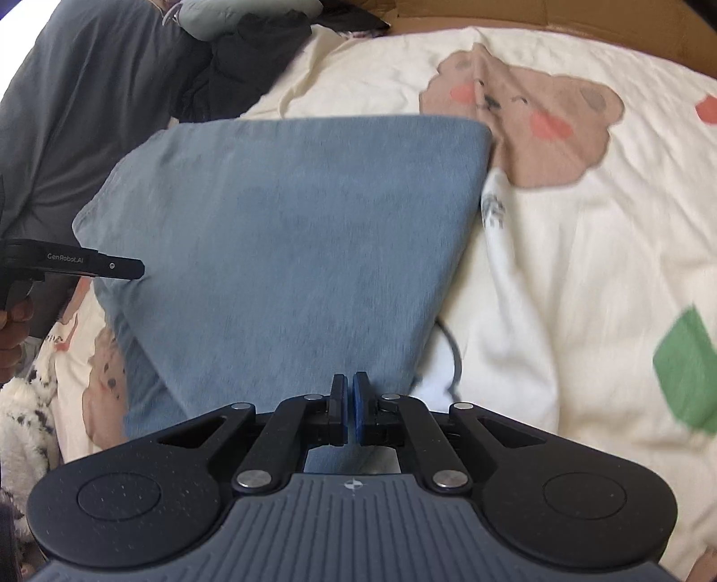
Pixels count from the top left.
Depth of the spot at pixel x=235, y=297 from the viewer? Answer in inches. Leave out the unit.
9.3

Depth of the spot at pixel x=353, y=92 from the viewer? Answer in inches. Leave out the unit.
13.0

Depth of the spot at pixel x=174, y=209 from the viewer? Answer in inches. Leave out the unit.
12.8

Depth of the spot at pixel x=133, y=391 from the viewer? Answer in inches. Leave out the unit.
8.9

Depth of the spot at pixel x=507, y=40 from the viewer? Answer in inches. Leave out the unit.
11.0

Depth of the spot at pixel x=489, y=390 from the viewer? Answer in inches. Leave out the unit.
5.6

